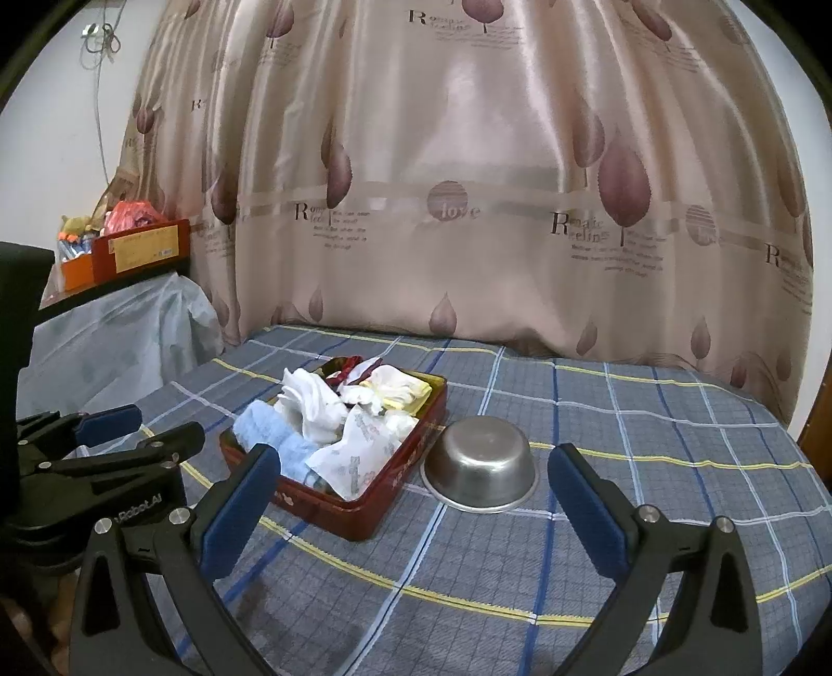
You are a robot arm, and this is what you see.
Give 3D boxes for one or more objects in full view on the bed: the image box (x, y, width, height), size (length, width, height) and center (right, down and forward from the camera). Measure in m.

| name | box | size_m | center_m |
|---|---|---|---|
| metal bowl | [421, 416, 118, 97] | [0.093, 0.092, 0.039] | [0.064, 0.125, 0.291] |

